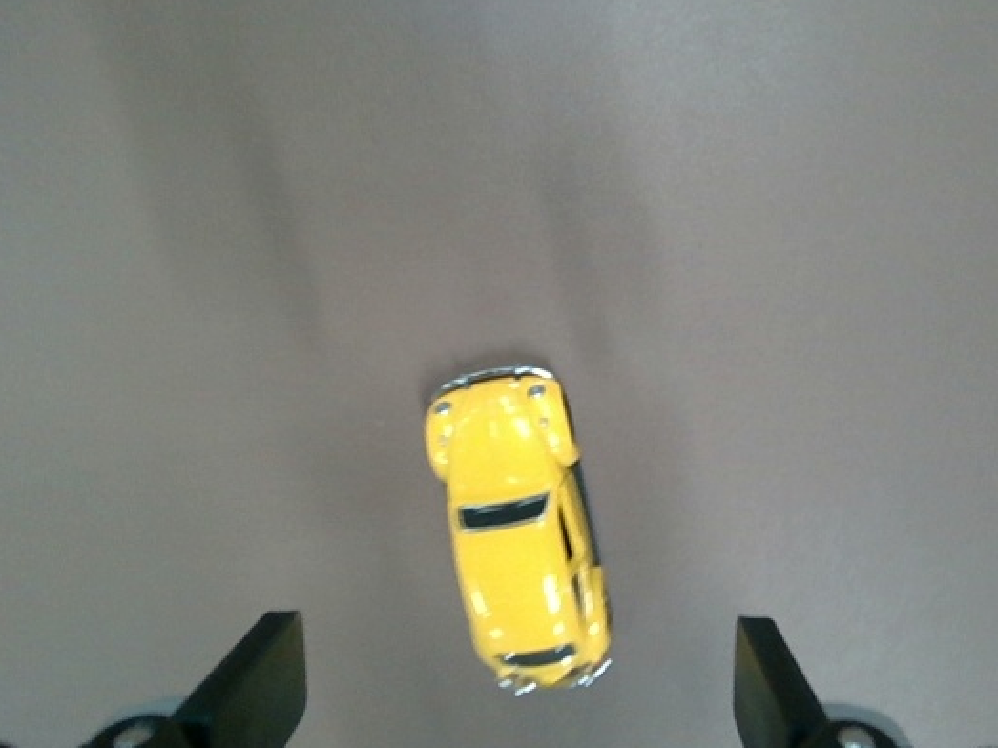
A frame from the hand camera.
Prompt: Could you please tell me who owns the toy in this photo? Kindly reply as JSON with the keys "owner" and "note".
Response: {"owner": null, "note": "I'm sorry, but the photo can't show who owns it."}

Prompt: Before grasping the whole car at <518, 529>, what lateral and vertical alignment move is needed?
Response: 0.006 m to the left, 0.003 m up.

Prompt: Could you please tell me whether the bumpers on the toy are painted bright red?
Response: No, the bumpers are silver and shiny rather than bright red.

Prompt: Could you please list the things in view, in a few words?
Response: Yellow toy car, two dark gripper fingers, plain grey surface.

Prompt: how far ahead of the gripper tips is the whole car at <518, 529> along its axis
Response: ~0.059 m.

